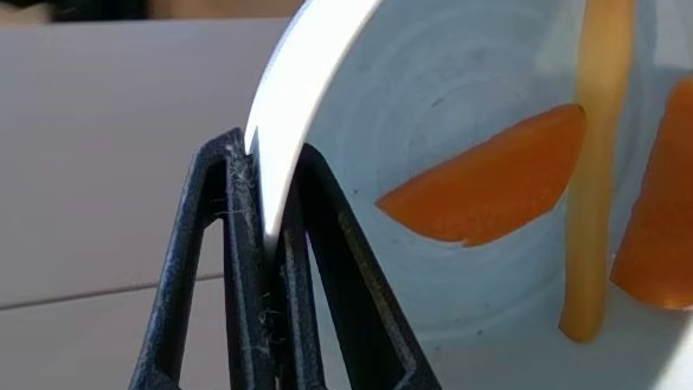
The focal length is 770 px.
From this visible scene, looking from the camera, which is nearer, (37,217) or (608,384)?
(608,384)

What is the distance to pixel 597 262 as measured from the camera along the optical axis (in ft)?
0.675

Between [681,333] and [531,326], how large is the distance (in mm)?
34

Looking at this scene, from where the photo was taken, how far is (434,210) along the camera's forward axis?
0.187 metres

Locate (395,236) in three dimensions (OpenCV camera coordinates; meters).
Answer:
(0.010, 0.010, 0.191)

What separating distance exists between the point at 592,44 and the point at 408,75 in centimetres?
4.2

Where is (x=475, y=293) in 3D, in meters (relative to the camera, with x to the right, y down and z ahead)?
(0.031, 0.025, 0.208)

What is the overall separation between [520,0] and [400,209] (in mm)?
53

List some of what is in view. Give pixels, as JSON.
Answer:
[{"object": "smooth tilted dish", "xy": [626, 154]}]

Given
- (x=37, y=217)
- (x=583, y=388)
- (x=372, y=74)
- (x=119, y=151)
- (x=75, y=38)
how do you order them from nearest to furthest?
(x=372, y=74) < (x=583, y=388) < (x=37, y=217) < (x=119, y=151) < (x=75, y=38)

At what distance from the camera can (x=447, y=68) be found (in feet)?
0.595

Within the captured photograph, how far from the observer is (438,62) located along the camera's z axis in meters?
0.180

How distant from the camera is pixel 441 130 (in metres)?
0.188

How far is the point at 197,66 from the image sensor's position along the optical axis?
723mm

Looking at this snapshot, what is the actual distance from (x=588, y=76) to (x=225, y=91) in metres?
0.541

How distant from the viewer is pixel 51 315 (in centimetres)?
44.4

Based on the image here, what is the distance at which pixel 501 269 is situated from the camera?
208mm

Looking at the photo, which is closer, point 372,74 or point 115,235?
point 372,74
